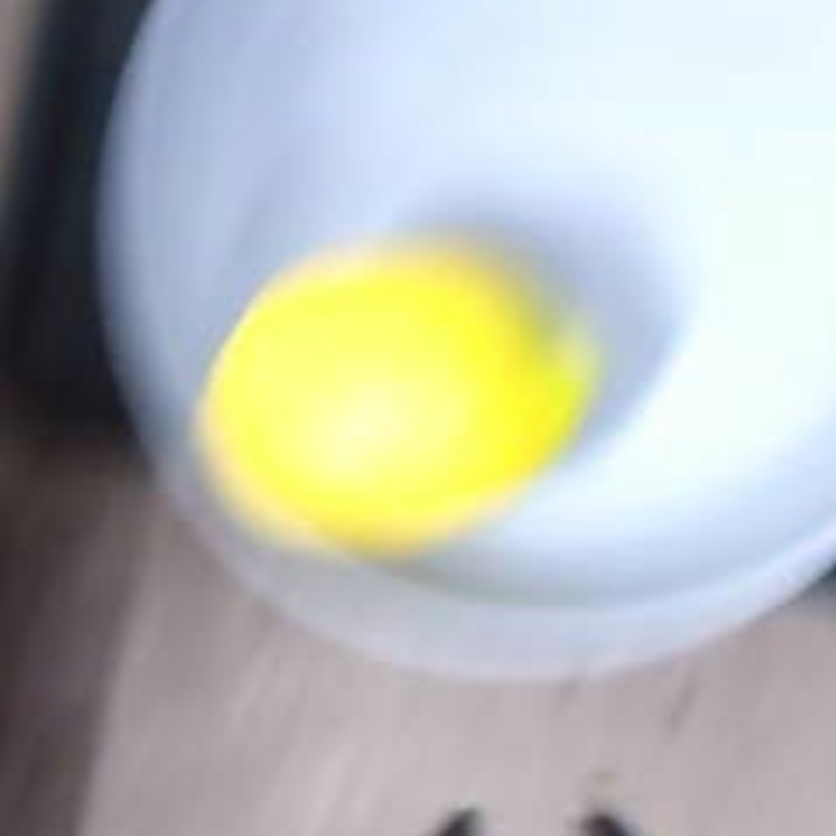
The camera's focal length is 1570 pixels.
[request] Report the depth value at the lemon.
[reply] Approx. 0.289 m.
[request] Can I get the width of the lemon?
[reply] Approx. 0.074 m.
